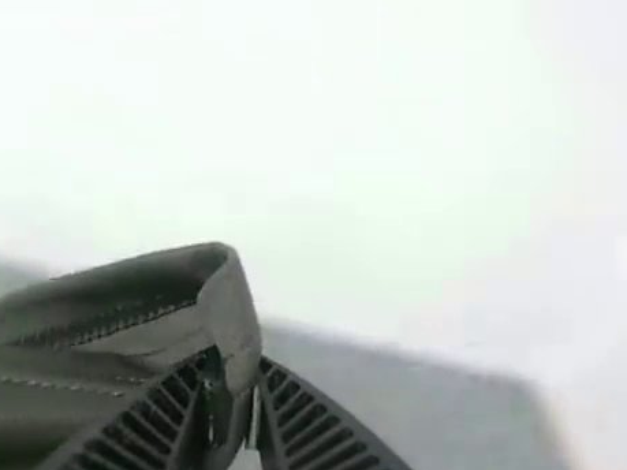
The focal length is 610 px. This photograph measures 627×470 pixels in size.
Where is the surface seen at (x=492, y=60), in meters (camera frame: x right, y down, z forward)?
(0.140, -0.136, 0.499)

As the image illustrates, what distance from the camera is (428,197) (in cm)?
57.1

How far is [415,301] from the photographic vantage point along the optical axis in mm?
645

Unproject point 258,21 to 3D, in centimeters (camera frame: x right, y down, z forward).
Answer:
(-4.2, -16.3, 47.5)

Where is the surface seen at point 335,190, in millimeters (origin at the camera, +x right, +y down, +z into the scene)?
(20, -40, 562)

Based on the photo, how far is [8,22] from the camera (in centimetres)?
45.4

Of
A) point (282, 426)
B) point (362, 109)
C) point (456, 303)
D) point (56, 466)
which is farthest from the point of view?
point (456, 303)

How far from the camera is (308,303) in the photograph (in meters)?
0.638

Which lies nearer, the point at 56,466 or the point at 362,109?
the point at 56,466

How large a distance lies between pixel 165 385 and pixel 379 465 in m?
0.043

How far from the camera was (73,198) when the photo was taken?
544 millimetres

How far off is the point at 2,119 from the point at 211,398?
1.508 feet

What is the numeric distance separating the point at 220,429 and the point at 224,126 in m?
0.421

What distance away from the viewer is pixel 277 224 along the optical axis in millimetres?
579

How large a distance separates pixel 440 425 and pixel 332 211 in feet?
0.766

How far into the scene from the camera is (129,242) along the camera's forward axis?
1.890ft

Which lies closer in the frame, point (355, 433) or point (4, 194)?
point (355, 433)

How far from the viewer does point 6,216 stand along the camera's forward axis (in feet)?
1.797

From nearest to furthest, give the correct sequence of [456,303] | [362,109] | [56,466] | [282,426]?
[56,466], [282,426], [362,109], [456,303]

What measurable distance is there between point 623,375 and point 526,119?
29.1cm

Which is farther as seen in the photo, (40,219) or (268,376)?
(40,219)

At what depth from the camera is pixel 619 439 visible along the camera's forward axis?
2.016 feet

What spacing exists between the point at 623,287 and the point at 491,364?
15.8 cm
